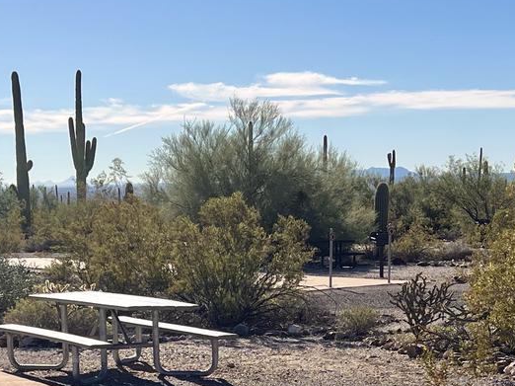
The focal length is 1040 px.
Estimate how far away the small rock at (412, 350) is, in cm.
1125.8
